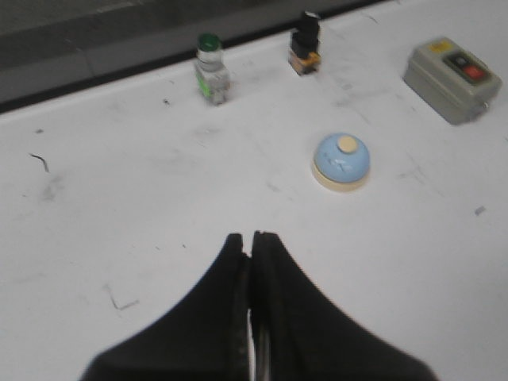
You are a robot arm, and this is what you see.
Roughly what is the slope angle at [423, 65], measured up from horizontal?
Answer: around 86°
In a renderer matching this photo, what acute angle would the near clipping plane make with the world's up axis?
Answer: around 57°
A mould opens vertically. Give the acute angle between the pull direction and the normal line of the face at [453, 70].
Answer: around 13°
